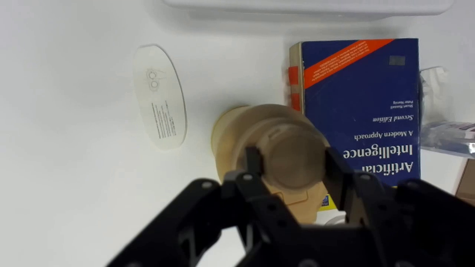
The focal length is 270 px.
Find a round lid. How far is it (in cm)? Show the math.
Pixel: (292, 147)
Endpoints: (288, 190), (293, 124)
Apparent span = sqrt((293 - 288)^2 + (190 - 124)^2) = 66 px
Physical span: about 3.9 cm
Distance = focal length * physical span / apparent span = 270 * 3.9 / 66 = 16.0 cm
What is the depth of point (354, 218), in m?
0.113
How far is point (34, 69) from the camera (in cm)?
37.2
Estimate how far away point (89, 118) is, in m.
0.386
